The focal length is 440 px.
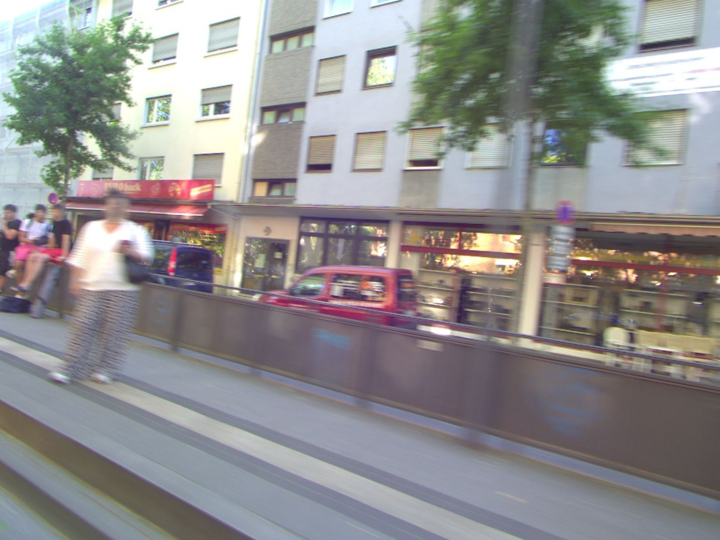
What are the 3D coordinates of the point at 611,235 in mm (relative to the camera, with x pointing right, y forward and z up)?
(6729, 12311, 877)

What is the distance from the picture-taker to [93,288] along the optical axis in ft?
12.4

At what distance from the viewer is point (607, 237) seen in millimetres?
12558

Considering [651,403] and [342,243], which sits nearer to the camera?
[651,403]

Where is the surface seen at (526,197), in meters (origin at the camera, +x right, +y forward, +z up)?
(3.18, 8.72, 1.33)

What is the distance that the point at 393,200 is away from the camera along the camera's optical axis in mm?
14582

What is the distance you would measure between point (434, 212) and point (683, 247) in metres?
6.85

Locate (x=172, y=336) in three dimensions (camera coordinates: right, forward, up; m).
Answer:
(-2.51, 5.79, -0.86)

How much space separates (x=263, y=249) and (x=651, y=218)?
528 inches

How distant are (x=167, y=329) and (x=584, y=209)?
1068cm

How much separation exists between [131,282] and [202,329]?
1.81m

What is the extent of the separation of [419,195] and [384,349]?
33.9ft

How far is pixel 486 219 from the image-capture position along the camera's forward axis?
1238 cm

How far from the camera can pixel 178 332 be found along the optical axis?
5.72 metres

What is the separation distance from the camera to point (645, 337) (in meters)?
11.1

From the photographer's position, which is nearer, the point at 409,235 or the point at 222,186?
the point at 409,235

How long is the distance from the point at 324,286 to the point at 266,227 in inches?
255

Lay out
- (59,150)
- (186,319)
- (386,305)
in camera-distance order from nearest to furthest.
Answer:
(186,319), (386,305), (59,150)

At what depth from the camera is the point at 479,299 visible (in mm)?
13750

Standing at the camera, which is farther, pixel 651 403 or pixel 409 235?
pixel 409 235

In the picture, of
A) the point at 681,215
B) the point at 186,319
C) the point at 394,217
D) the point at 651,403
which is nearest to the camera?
the point at 651,403

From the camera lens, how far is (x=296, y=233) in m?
16.4

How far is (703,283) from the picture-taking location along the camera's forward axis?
2266 cm
